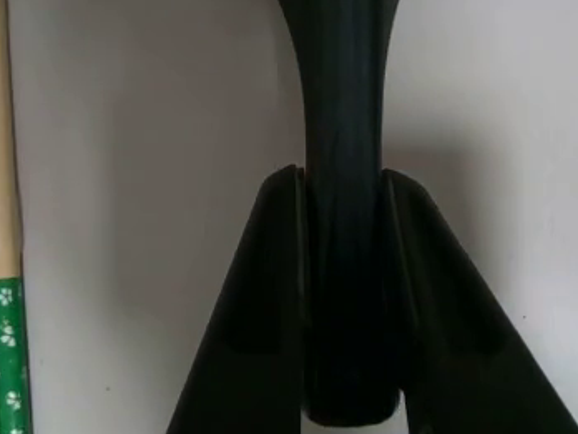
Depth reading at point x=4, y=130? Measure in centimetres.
15.1cm
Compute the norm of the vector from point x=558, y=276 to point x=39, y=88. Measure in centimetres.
15.4cm
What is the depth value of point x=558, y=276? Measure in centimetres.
14.9cm
